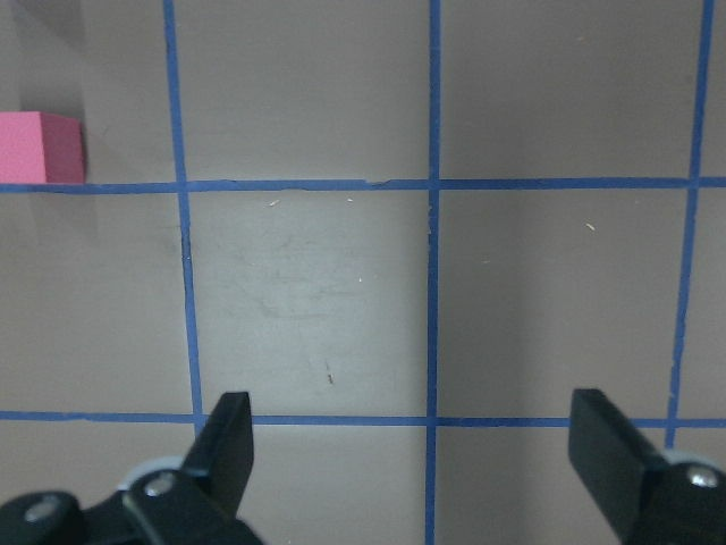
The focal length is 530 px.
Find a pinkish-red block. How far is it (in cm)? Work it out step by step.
Position in the image: (41, 150)
Opposite edges: (42, 112), (42, 183)
Size in pixels = 183 - 112 = 71 px
True size ≈ 5.9 cm
Distance = focal length · true size / size in pixels = 530 · 5.9 / 71 = 44.0 cm
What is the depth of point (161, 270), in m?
0.523
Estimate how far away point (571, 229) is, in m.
0.503
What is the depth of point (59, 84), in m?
0.495
